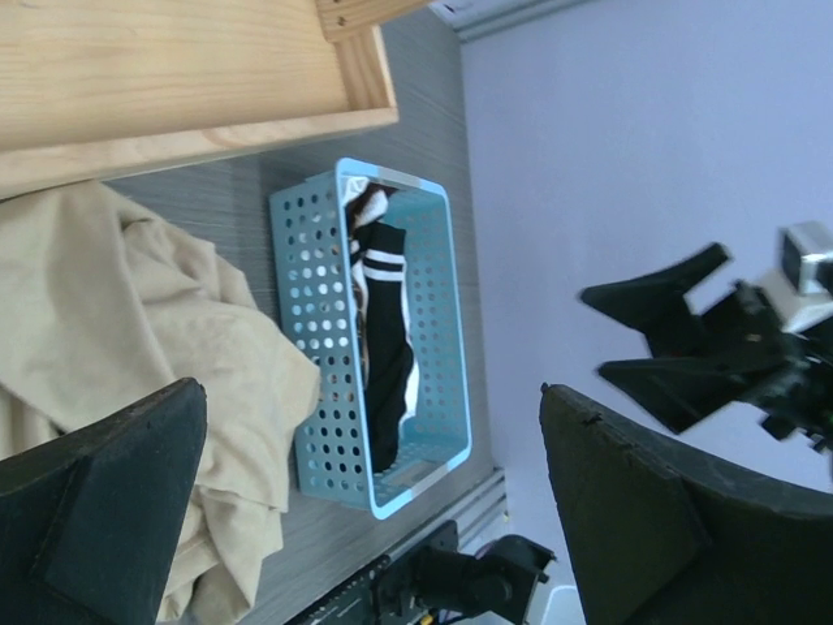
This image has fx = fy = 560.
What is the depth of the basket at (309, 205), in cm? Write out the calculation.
Real span: about 29.5 cm
Edge pixels: (355, 160), (391, 514)
Span in pixels = sqrt((391 - 355)^2 + (514 - 160)^2) = 356 px
Depth = focal length * real span / span in pixels = 560 * 29.5 / 356 = 46.4 cm
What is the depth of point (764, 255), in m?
0.731
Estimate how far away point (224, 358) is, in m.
0.346
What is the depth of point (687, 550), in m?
0.076
